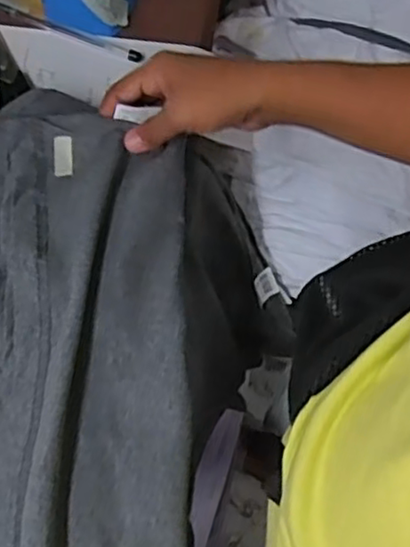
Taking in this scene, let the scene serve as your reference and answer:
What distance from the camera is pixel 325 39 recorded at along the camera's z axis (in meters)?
0.716

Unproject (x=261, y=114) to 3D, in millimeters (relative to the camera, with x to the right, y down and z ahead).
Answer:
(39, -108, 444)

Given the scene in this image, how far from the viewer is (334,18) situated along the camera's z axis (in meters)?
0.737

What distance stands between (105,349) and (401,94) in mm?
250

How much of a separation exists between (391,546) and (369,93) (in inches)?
10.79

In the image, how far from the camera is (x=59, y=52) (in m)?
0.547

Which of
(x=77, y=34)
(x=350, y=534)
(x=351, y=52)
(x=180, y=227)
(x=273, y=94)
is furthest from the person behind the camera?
(x=351, y=52)

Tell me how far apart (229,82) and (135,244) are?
0.420ft

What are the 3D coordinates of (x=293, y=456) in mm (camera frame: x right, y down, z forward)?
(45, 95, 330)

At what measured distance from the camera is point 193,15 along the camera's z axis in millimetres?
575

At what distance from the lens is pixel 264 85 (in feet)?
1.395

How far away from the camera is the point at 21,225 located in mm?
453

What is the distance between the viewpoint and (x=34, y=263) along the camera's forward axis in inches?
17.39

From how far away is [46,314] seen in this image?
434 mm

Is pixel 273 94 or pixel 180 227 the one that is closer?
pixel 273 94

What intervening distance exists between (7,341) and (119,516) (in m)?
0.138

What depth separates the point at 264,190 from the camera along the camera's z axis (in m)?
0.694

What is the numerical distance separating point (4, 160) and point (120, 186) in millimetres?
86

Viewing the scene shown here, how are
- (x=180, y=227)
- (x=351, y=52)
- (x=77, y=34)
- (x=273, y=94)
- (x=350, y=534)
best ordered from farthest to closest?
(x=351, y=52), (x=77, y=34), (x=180, y=227), (x=273, y=94), (x=350, y=534)

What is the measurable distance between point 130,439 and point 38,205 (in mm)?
178

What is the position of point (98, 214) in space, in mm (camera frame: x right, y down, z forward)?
(-75, -41, 454)

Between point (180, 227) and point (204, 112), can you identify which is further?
point (180, 227)
